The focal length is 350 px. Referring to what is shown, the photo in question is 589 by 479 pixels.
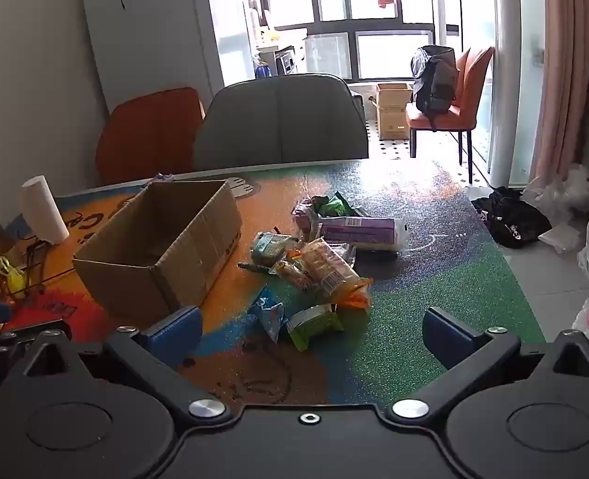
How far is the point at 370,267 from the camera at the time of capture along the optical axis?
45.6 cm

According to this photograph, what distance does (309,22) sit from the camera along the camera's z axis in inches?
113.20

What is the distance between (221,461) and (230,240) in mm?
470

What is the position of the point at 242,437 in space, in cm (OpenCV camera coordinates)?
(-0.9, 3.3, 5.2)

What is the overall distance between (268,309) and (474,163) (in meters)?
2.25

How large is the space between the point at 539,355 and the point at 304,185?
2.038 feet

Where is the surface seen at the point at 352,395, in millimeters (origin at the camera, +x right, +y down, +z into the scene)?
(55, 151, 310)

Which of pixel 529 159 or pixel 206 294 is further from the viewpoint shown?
pixel 529 159

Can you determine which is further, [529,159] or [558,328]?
[529,159]

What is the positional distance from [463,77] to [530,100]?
1.596ft

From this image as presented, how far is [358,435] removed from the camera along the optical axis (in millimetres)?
52

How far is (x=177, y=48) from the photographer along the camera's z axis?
104.4cm

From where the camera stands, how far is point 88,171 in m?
1.17

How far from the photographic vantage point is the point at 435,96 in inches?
70.85

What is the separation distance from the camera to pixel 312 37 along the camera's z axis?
2.96 metres

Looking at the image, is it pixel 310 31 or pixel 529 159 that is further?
pixel 310 31

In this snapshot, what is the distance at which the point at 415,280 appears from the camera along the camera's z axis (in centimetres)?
42.3
